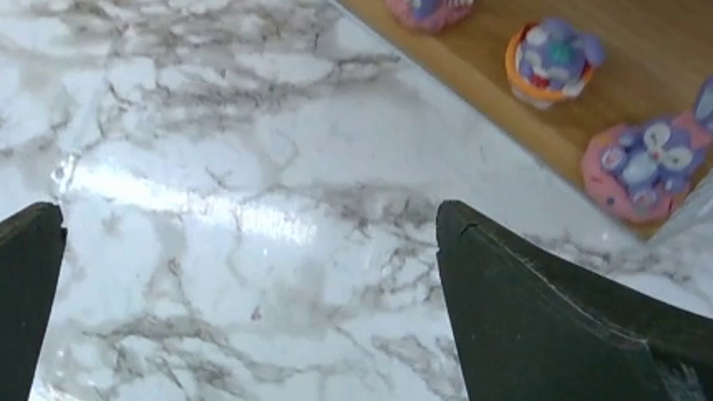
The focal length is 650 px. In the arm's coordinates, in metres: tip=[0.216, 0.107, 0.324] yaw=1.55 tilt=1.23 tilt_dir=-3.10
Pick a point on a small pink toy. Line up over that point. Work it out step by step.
Small pink toy: pixel (639, 168)
Going straight down, the gripper lands at: (351, 316)
Offset right in the image ≈ 0.182 m
Offset up in the image ≈ 0.079 m
Image right, in the arm's axes = (cos(yaw), sin(yaw)) = (cos(1.55), sin(1.55)) = (0.021, 1.000)
Image up, in the arm's axes = (-sin(yaw), cos(yaw)) = (-1.000, 0.021)
Move = offset right * image right + offset up * image up = 0.182 * (0.021, 1.000) + 0.079 * (-1.000, 0.021) = (-0.075, 0.184) m
Goal = tip + move = (0.216, 0.107) + (-0.075, 0.184) = (0.141, 0.291) m
Distance to move = sqrt((-0.075)^2 + 0.184^2) = 0.199 m
Lined up already (within 0.02 m)? 0.199 >= 0.02, so no
